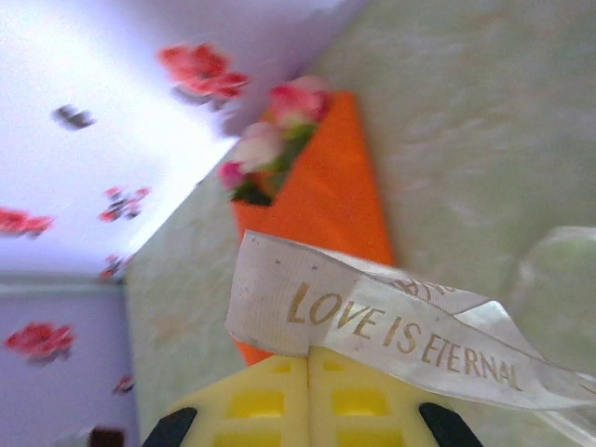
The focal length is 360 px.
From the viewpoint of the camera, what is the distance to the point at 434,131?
35.4 cm

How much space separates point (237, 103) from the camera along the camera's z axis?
51.3 cm

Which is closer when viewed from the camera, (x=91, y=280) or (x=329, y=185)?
(x=329, y=185)

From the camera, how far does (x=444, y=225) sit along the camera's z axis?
0.336 meters

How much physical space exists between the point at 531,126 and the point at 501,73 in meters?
0.058

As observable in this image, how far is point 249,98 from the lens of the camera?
511 millimetres

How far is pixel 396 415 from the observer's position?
0.200 ft

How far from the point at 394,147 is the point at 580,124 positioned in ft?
0.519

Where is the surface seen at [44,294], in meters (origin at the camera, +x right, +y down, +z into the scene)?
(-0.550, 0.152, 0.769)

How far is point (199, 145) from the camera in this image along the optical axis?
0.565 meters

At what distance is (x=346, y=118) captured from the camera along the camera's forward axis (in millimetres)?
397

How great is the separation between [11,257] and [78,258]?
111mm

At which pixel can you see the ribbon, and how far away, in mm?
(400,335), 108 mm

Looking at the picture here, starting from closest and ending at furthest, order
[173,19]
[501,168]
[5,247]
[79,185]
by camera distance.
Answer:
[501,168] < [173,19] < [79,185] < [5,247]

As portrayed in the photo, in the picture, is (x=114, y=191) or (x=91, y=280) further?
(x=91, y=280)

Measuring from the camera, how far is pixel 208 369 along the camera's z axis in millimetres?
560

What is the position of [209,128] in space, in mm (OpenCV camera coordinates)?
(-137, -143, 540)

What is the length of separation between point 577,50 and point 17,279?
94.6 cm
